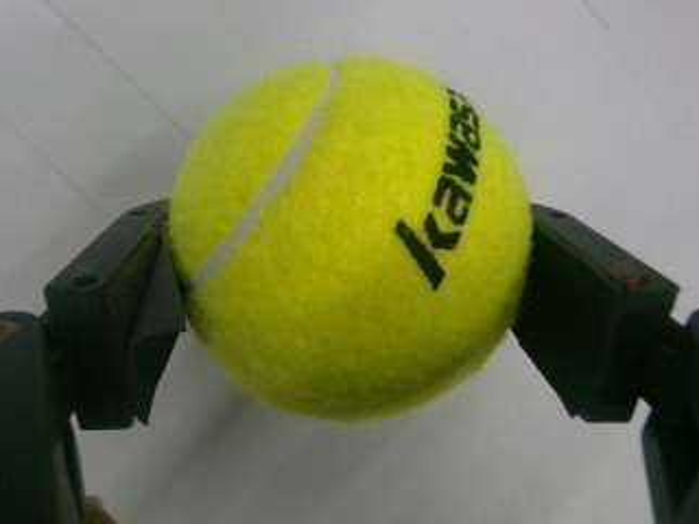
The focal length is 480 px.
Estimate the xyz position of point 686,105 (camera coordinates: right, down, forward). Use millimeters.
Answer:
(114, -53, 166)

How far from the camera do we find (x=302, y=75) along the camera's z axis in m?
0.07

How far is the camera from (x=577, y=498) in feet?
0.52

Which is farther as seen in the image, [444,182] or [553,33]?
[553,33]

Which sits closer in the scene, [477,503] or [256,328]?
[256,328]

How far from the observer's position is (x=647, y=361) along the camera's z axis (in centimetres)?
7.3

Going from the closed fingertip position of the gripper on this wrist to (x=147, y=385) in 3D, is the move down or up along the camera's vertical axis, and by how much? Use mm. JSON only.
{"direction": "down", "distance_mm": 25}

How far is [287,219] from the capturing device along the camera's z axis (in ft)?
0.20

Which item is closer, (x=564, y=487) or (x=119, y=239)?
(x=119, y=239)

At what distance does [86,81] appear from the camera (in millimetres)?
124

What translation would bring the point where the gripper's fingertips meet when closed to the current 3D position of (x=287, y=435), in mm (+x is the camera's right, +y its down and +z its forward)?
(-16, 55, 29)

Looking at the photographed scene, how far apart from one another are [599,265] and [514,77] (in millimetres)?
97

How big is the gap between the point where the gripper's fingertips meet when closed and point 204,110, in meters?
0.06

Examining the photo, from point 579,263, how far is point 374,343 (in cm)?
3.9

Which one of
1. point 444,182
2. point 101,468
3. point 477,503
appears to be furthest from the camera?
point 477,503

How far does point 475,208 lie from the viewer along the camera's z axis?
0.209 feet

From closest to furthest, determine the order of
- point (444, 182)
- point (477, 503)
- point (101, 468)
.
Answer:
point (444, 182) < point (101, 468) < point (477, 503)

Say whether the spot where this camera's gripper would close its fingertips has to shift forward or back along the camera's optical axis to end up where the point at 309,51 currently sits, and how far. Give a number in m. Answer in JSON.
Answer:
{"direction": "forward", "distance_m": 0.030}

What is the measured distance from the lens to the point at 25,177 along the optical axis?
12.1 cm

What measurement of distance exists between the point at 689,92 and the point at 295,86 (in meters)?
0.16

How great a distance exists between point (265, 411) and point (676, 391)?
10.0 centimetres

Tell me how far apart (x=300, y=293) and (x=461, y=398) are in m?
0.10

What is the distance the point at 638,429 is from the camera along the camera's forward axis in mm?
164

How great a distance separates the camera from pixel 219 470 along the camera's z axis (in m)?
0.13

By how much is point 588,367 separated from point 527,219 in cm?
2.5

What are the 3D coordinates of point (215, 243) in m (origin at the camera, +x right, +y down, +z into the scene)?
(-0.019, -0.003, 0.064)

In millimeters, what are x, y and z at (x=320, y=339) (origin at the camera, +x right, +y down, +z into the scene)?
(-4, 10, 62)
